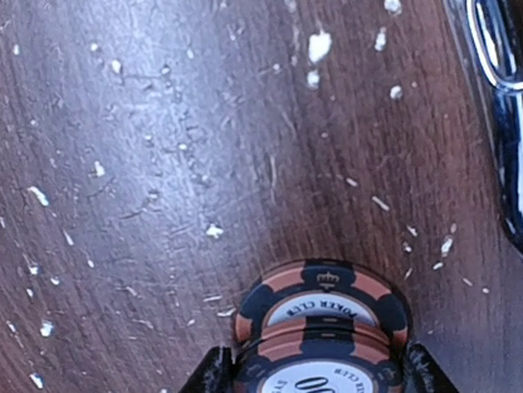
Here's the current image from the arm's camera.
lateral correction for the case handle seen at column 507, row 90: 0.029 meters to the right
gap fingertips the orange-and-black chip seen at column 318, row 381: 0.018 meters
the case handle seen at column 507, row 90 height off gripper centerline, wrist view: 0.069 meters up
